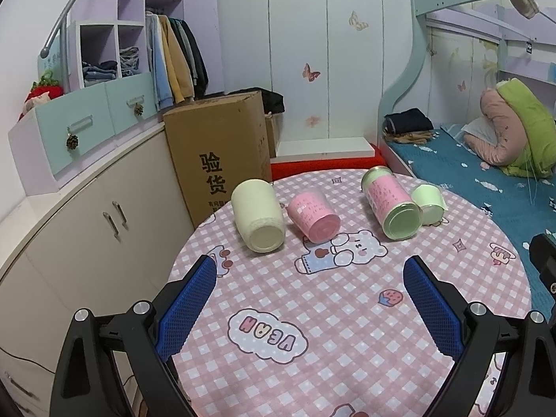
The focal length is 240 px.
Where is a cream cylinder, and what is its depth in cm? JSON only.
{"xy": [260, 223], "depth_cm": 32.3}
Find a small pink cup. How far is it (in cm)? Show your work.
Location: (310, 211)
Opposite edges: (297, 194), (331, 237)
Apparent size = sqrt((331 - 297)**2 + (237 - 194)**2) = 55 px
Actual size ~ 8.6 cm
Distance from the camera = focal length * actual size / apparent size = 240 * 8.6 / 55 = 37.5 cm
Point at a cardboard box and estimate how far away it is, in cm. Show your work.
Location: (273, 120)
Opposite edges: (274, 114), (274, 157)
Apparent size = 157 - 114 = 43 px
Actual size ~ 27.6 cm
Distance from the camera = focal length * actual size / apparent size = 240 * 27.6 / 43 = 154.0 cm
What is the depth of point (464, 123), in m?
1.721
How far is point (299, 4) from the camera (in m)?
1.296
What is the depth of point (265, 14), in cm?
131.7
